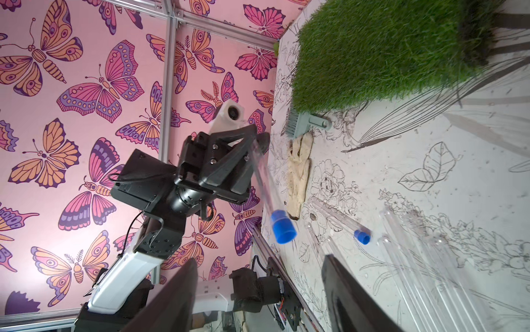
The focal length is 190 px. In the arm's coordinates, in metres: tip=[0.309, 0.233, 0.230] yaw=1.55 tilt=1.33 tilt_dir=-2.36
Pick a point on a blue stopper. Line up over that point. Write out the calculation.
Blue stopper: at (284, 230)
Spot straight below the gripper: (503, 250)
Offset right in the image: about -0.023 m
Offset up in the image: about 0.017 m
Image right, in the arm's axes = (cos(yaw), sin(yaw)) = (cos(1.55), sin(1.55)) = (0.021, 1.000)
Image up, in the arm's axes = (-sin(yaw), cos(yaw)) = (-1.000, 0.021)
Move = offset right * image right + offset up * image up = -0.023 * (0.021, 1.000) + 0.017 * (-1.000, 0.021) = (-0.017, -0.023) m
Target = tip + move = (0.309, 0.233) + (-0.017, -0.023) = (0.292, 0.210) m
Length of the move = sqrt((-0.017)^2 + (-0.023)^2) = 0.029 m
Already lined up (within 0.02 m)? 0.029 >= 0.02, so no
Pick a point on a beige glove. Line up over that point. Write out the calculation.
Beige glove: at (302, 143)
Spot straight below the gripper: (503, 250)
Offset right in the image: about -0.280 m
Offset up in the image: about 0.196 m
Image right, in the arm's axes = (cos(yaw), sin(yaw)) = (cos(1.55), sin(1.55)) = (0.021, 1.000)
Image up, in the arm's axes = (-sin(yaw), cos(yaw)) = (-1.000, 0.021)
Move = offset right * image right + offset up * image up = -0.280 * (0.021, 1.000) + 0.196 * (-1.000, 0.021) = (-0.202, -0.276) m
Target = tip + move = (0.309, 0.233) + (-0.202, -0.276) = (0.107, -0.043) m
Length of the move = sqrt((-0.202)^2 + (-0.276)^2) = 0.342 m
Already lined up (within 0.02 m)? 0.342 >= 0.02, so no
